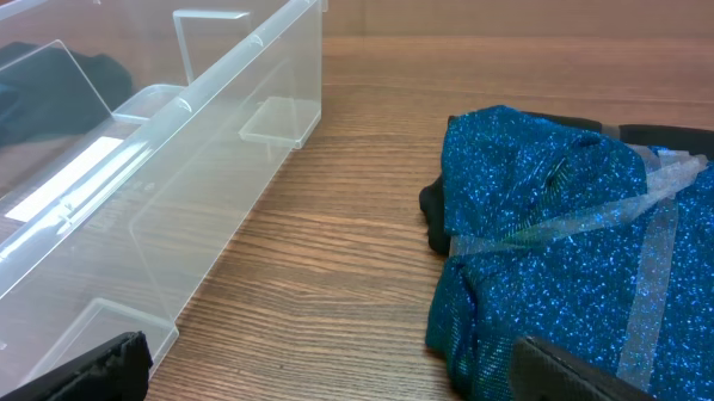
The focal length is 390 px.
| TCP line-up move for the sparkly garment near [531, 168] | 0.11 metres right; 0.01 metres up |
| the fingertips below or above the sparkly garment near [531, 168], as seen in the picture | below |
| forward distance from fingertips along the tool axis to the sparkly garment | 0.13 metres |
